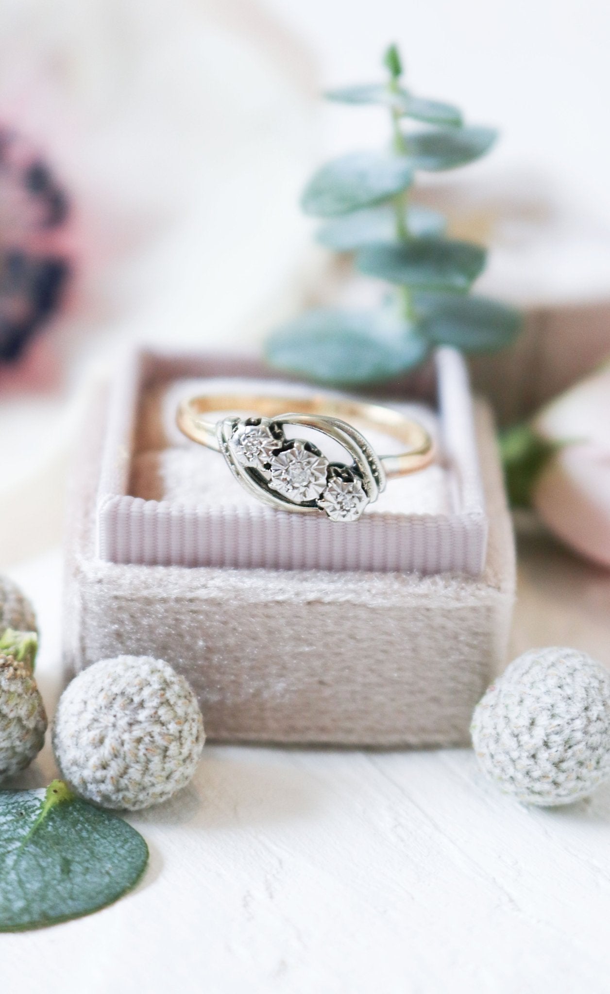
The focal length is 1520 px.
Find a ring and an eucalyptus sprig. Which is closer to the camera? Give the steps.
Ring: pixel (301, 458), depth ≈ 12.6 cm
Eucalyptus sprig: pixel (394, 249), depth ≈ 15.6 cm
Depths: 12.6 < 15.6
Closer to the camera: ring
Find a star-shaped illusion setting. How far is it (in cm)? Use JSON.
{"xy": [298, 473], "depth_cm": 12.5}
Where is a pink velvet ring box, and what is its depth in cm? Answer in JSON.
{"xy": [288, 571], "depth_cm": 12.7}
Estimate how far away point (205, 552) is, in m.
0.126
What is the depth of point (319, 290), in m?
0.185
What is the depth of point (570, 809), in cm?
12.5
